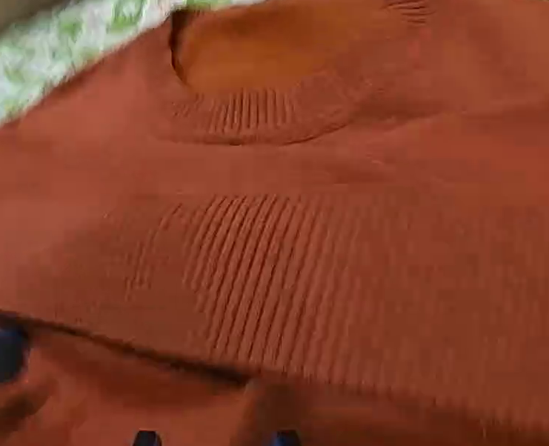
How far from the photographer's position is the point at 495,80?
16.5cm

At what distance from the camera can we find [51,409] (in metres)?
0.158

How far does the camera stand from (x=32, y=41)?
41.3 centimetres

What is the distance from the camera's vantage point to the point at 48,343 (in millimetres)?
169

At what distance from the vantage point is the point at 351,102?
186mm

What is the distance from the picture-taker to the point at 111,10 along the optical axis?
345 mm

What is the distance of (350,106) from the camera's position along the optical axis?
0.609 ft

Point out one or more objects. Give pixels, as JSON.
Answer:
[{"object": "orange sweater", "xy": [404, 298]}]

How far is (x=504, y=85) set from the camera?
16.2cm

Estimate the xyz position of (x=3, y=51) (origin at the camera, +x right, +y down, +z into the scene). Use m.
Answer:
(-0.308, -0.226, 0.453)
